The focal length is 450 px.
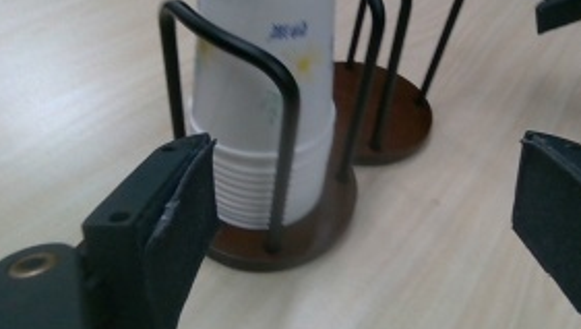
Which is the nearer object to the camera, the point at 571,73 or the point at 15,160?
the point at 15,160

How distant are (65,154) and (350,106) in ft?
0.61

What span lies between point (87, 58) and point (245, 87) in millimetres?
224

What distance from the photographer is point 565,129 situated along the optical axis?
336mm

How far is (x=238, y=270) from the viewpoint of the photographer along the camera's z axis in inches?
9.31

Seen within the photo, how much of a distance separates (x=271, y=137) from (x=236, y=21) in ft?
0.18

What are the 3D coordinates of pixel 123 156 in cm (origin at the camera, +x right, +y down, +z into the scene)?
(-10.3, -0.6, 28.6)

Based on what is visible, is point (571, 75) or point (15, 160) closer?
point (15, 160)

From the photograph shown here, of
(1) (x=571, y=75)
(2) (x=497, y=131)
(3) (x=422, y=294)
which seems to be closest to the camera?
(3) (x=422, y=294)

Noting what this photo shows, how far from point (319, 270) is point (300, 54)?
116 mm

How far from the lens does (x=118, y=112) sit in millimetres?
312

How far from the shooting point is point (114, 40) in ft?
1.23

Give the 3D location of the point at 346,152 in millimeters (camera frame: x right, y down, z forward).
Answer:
(32, -7, 253)

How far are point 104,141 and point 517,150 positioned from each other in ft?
0.93

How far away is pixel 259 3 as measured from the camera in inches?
6.39

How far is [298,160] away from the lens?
0.707 feet

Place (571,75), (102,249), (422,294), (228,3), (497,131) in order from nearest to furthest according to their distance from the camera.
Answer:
(102,249) → (228,3) → (422,294) → (497,131) → (571,75)

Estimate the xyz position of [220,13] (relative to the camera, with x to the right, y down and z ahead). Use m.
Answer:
(-0.026, -0.057, 0.169)

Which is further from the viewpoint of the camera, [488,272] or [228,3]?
[488,272]

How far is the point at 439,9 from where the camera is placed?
1.518 feet

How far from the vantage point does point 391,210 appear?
271 mm

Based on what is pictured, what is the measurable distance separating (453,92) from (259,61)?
260 millimetres

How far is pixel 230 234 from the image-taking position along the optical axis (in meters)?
0.24
